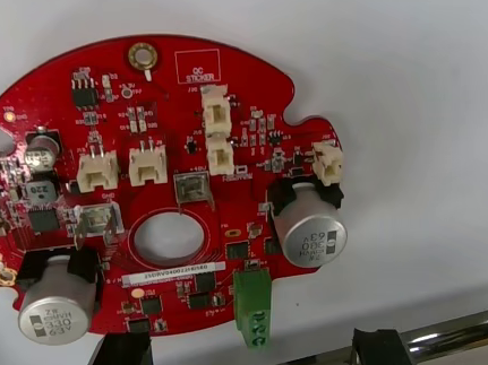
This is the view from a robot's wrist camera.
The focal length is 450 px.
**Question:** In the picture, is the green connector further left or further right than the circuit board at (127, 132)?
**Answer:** right

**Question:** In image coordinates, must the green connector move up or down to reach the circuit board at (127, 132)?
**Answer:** up

